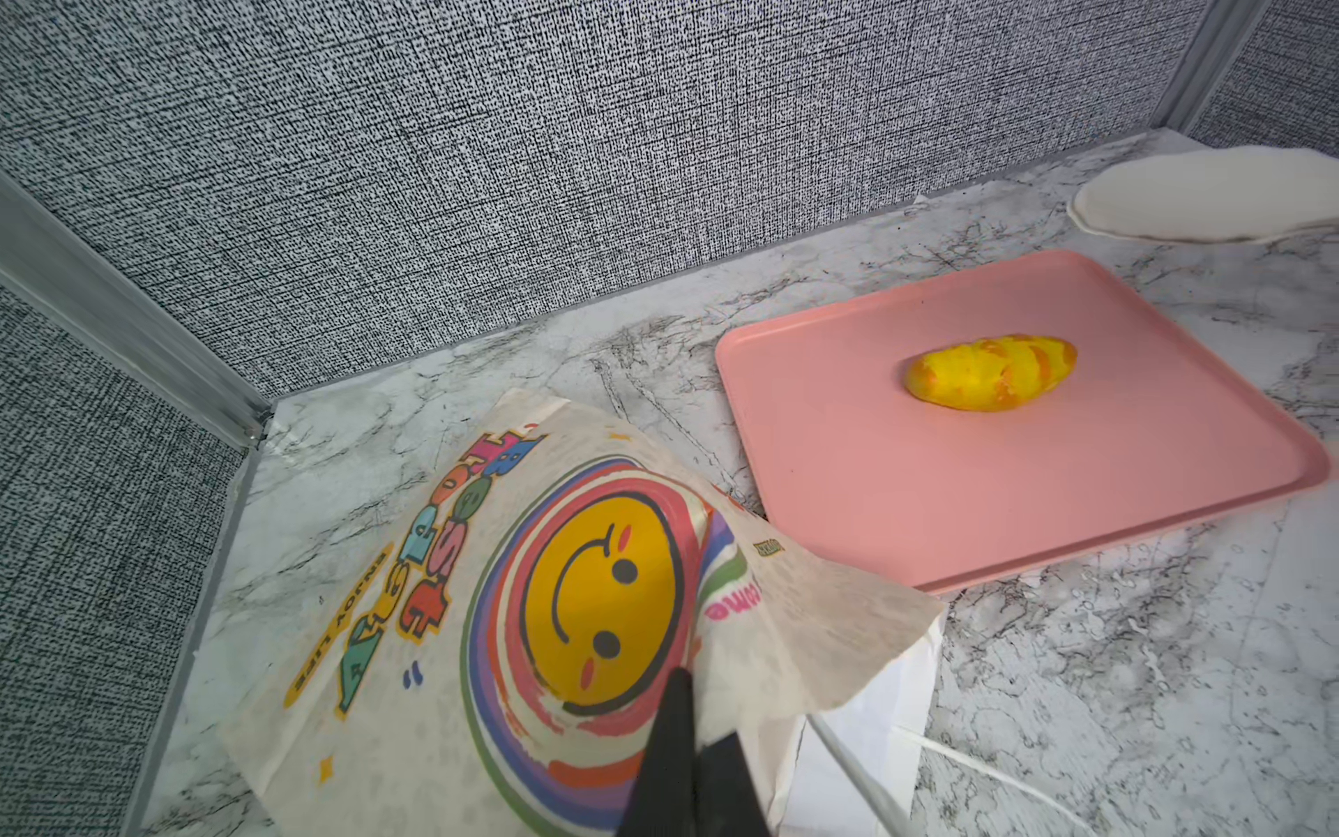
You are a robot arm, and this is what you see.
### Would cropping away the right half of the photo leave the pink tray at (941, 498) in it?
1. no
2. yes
1. no

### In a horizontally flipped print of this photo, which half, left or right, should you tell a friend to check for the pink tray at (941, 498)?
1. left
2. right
1. left

